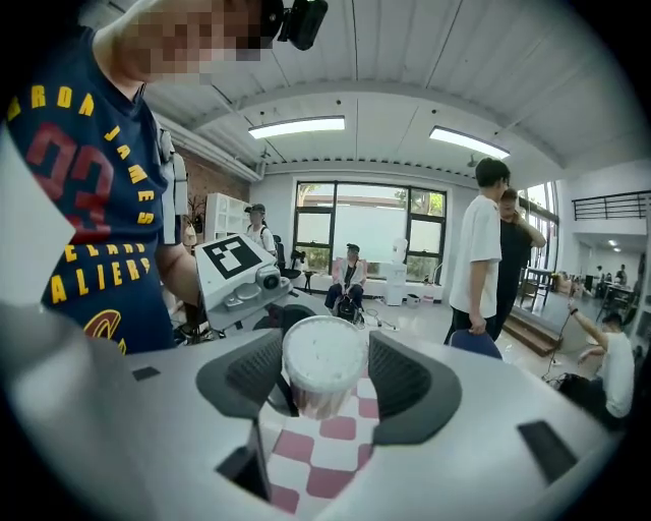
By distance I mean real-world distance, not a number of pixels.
the spot at 282,181 → the spot at 382,321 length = 3.59 m
the spot at 445,236 → the spot at 296,120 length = 3.59 m
the spot at 275,233 → the spot at 344,243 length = 1.65 m
measured depth of the spot at 419,170 = 2.66 m
the spot at 382,321 distance to camera = 2.31 m
farther from viewpoint the spot at 296,120 vs the spot at 275,233 = The spot at 275,233
